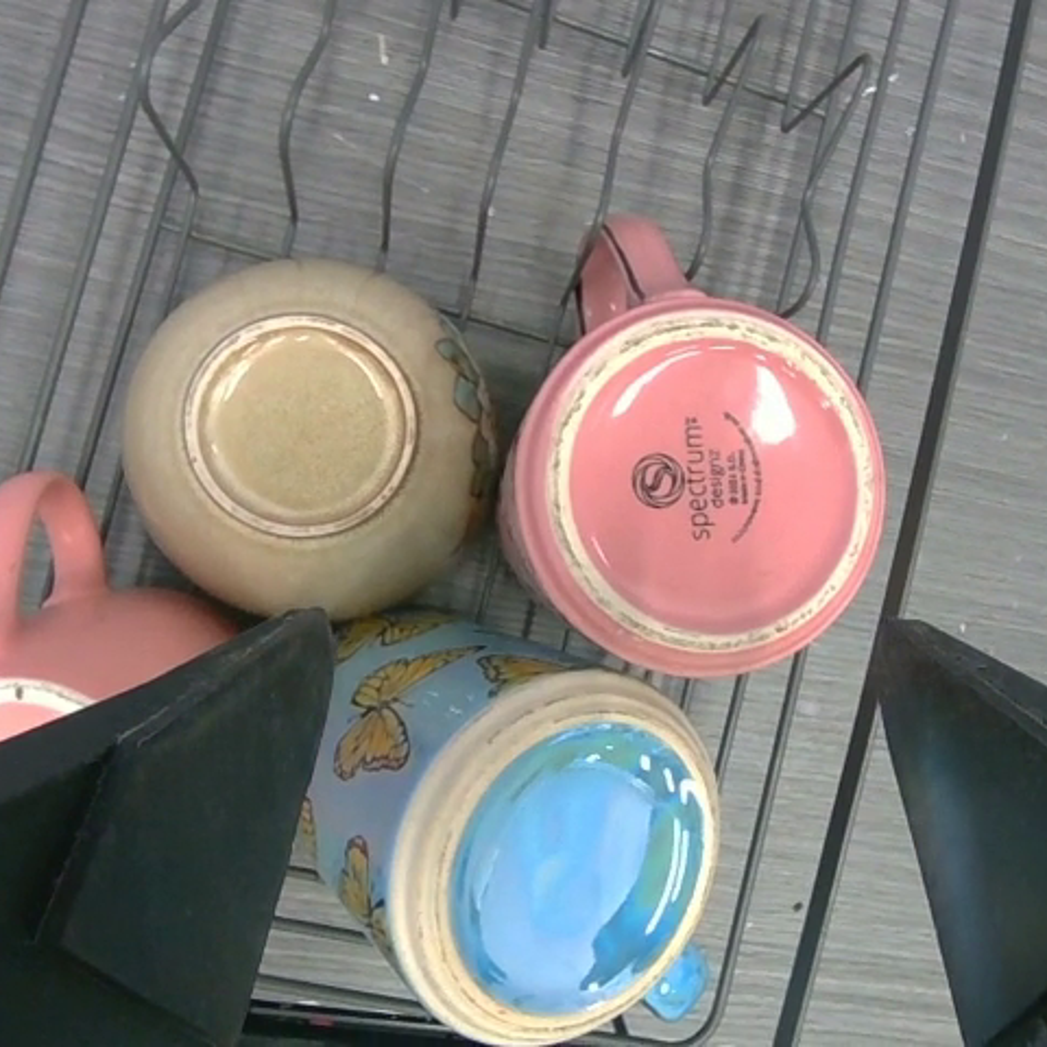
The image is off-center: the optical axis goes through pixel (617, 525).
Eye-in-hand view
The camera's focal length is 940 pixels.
What translation vector, in mm, points from the camera to the pink cup? Axes: x right, y down, z forward. -> (-126, 27, 198)
